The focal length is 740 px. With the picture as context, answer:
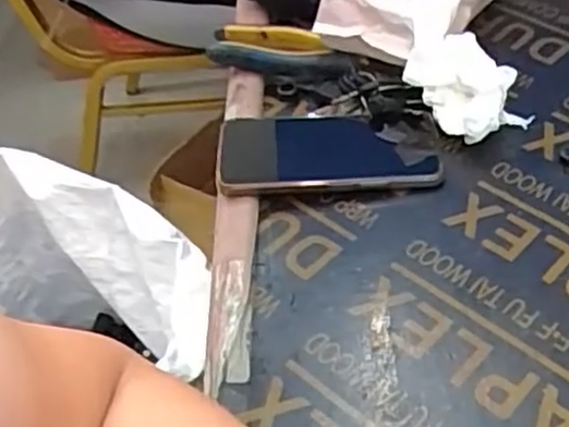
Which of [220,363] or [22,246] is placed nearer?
[220,363]

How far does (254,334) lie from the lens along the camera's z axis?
1.531 feet

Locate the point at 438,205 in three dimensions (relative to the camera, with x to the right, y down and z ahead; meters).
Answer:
(0.111, -0.006, 0.526)

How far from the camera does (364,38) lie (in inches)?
23.04

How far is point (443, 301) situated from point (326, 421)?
11.0 cm

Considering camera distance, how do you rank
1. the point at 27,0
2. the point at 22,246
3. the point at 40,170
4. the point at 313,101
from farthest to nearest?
1. the point at 27,0
2. the point at 22,246
3. the point at 40,170
4. the point at 313,101

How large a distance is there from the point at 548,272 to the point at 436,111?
0.158m

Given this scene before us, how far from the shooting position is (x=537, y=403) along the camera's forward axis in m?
0.405

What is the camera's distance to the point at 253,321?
1.577 ft

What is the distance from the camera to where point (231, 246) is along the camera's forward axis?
0.506 meters

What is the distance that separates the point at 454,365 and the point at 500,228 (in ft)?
0.380

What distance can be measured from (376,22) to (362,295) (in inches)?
8.89

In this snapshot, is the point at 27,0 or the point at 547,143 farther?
the point at 27,0

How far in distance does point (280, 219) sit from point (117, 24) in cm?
77.8

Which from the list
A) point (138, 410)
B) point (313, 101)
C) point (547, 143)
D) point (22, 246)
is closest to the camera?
point (138, 410)

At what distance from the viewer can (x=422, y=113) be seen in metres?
0.566

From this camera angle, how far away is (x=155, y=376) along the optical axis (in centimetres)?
39.4

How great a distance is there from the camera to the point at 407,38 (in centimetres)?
56.4

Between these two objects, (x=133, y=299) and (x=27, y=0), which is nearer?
(x=133, y=299)

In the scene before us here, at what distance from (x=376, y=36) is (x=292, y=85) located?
81 mm

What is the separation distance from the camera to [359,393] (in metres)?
0.429

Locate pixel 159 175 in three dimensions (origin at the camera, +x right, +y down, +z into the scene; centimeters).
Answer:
(-19.2, -5.8, 117.9)

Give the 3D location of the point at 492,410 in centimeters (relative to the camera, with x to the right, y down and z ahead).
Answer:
(11.8, 11.2, 40.6)
